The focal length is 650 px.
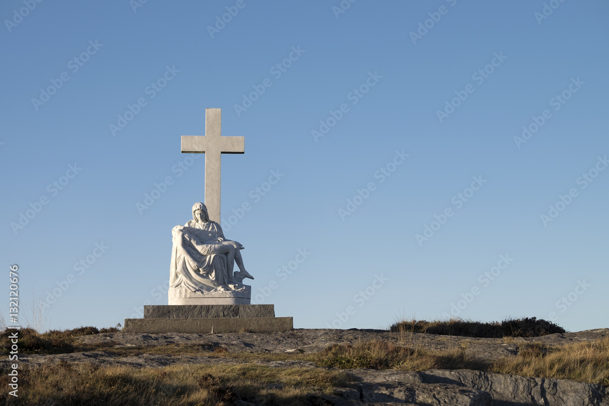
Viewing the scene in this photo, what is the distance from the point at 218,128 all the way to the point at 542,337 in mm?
9005

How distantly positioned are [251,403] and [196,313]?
24.6 feet

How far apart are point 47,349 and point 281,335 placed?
4.40 metres

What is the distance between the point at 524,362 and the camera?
32.4 feet

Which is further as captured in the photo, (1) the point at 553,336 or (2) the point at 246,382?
(1) the point at 553,336

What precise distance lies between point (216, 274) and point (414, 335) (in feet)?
14.9

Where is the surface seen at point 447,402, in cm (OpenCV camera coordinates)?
(162, 227, 741)

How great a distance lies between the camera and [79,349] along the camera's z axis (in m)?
11.3

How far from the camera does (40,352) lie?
10.8 m

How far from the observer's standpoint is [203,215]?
49.7ft

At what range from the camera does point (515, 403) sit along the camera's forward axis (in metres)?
8.53

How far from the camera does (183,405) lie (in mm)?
6145

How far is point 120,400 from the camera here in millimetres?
6062

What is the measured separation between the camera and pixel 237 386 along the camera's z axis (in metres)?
6.95

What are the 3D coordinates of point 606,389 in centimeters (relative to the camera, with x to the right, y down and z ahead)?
(419, 259, 905)

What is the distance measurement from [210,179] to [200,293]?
312 cm

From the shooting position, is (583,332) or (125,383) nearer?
(125,383)

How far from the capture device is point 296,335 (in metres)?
13.1

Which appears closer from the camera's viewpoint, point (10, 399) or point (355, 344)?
point (10, 399)

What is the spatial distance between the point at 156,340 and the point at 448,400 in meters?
6.53

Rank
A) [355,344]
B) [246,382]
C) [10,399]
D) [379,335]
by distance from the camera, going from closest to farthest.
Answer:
[10,399] → [246,382] → [355,344] → [379,335]

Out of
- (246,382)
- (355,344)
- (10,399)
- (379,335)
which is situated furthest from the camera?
(379,335)

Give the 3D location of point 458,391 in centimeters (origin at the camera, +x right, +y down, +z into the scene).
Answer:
(179, 219, 759)
